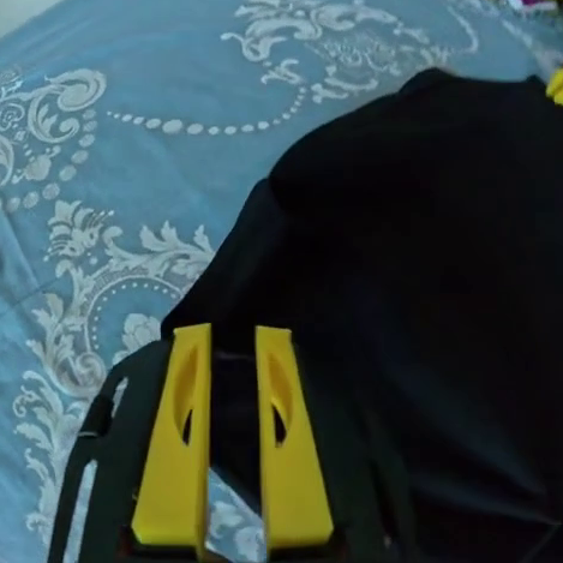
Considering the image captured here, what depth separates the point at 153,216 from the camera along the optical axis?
0.26 meters

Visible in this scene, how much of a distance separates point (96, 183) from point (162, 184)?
64 mm

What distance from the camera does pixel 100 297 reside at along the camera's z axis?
23.1 cm

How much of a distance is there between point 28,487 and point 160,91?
0.38 metres

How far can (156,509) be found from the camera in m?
0.06

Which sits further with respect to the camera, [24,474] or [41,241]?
[41,241]

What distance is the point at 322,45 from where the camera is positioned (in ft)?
1.11

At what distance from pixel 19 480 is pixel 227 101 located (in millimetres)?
377

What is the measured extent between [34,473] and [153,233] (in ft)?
0.69

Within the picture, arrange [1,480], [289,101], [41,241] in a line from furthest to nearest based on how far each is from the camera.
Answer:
1. [289,101]
2. [41,241]
3. [1,480]

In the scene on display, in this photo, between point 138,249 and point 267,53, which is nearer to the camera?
point 138,249

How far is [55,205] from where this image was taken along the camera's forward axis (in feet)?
0.84

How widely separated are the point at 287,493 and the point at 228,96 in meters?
0.33

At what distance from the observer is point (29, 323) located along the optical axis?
22.0 centimetres

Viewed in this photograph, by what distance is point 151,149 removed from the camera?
27.8cm

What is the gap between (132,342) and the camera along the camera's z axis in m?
0.22

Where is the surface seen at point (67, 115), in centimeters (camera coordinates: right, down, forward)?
(-21.7, -18.8, 29.5)

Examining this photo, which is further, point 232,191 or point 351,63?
point 351,63

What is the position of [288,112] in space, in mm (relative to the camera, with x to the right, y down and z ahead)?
(10, -157, 297)

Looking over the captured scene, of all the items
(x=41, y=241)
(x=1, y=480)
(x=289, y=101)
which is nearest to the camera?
(x=1, y=480)

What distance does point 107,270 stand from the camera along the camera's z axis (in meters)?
0.24

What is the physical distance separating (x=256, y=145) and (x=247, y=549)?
1.014ft

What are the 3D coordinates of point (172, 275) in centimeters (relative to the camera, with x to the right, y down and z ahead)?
(-7.9, -0.6, 23.9)
